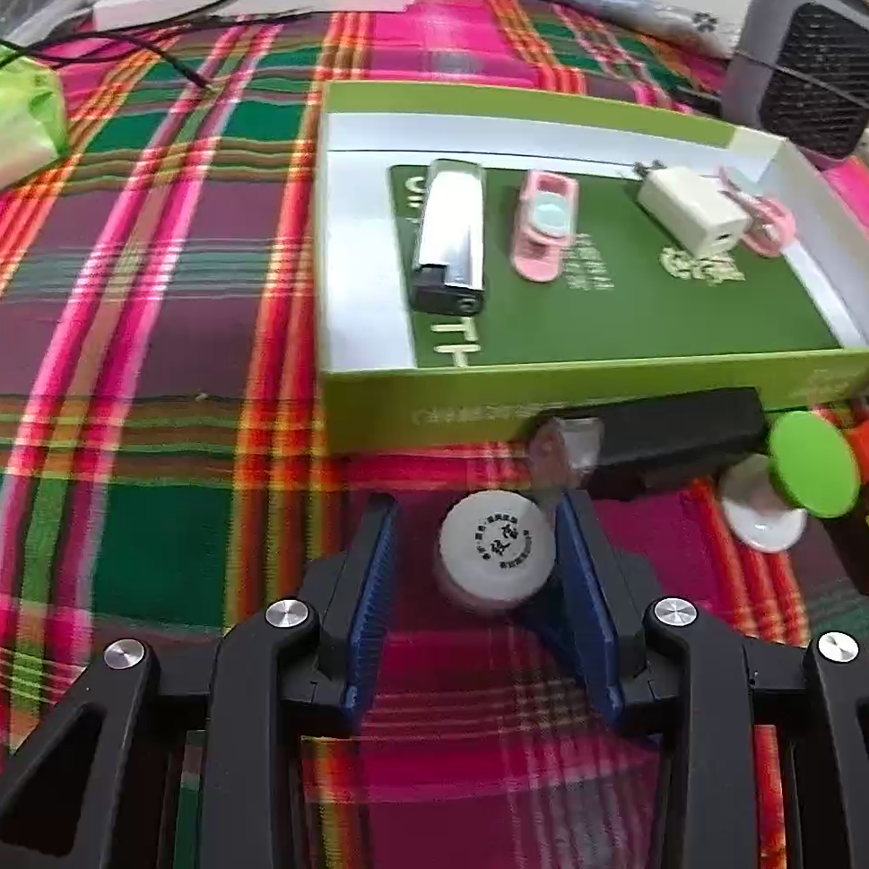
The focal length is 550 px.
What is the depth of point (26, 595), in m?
0.099
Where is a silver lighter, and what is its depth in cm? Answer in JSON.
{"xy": [447, 275], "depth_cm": 17.1}
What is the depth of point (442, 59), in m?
0.294
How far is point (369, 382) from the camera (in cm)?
11.7
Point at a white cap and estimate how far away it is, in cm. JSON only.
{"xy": [498, 538], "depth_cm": 11.8}
